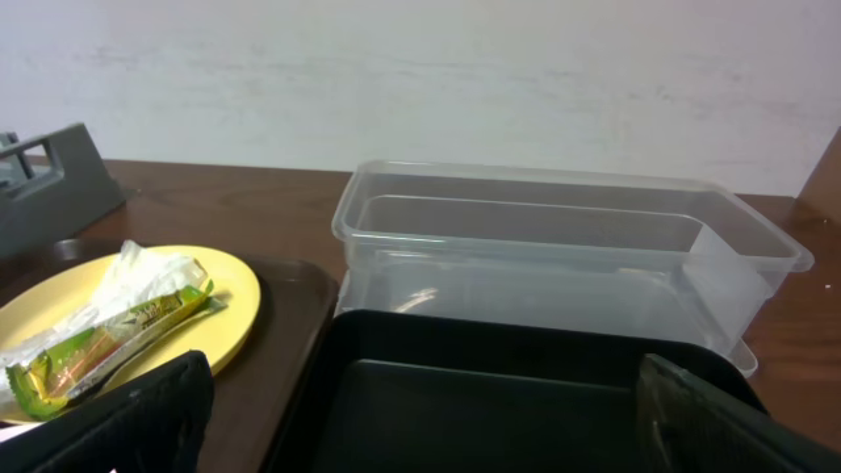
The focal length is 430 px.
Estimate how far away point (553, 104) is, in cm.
55.8
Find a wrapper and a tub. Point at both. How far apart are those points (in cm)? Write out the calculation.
Wrapper: at (107, 334), depth ≈ 28.5 cm
Tub: at (552, 250), depth ≈ 28.8 cm
Offset across the image ≈ 30.6 cm
Depth offset = 28.8 - 28.5 = 0.3 cm
Distance = sqrt(offset across the image^2 + depth offset^2) = sqrt(30.6^2 + 0.3^2) = 30.6 cm
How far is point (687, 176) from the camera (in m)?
0.60
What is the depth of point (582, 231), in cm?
40.0
